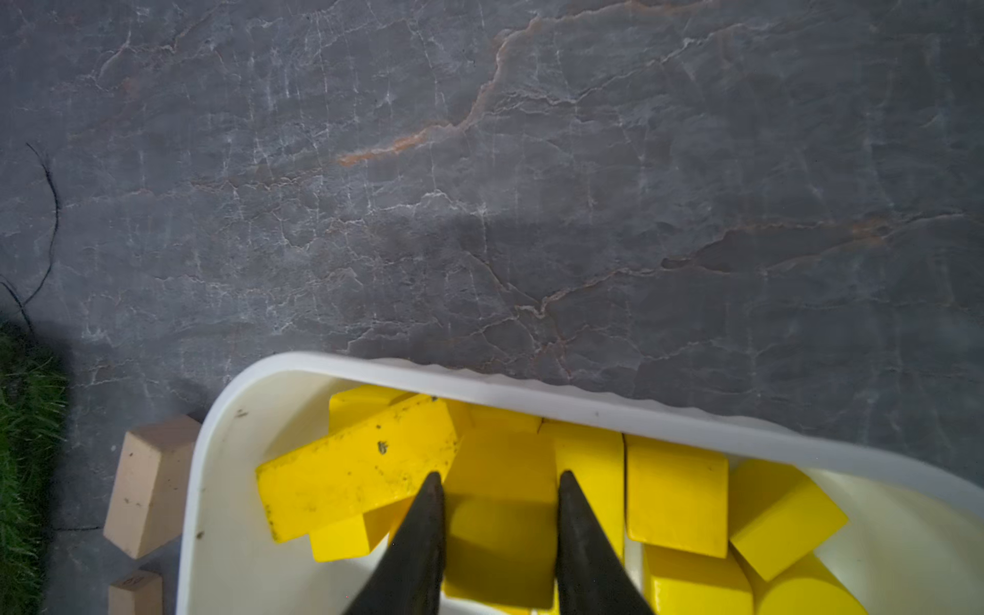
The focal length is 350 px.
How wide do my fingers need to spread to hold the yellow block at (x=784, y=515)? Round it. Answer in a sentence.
The true width of the yellow block at (x=784, y=515) is 3 centimetres.
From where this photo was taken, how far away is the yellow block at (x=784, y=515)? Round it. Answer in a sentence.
The yellow block at (x=784, y=515) is at a depth of 10 centimetres.
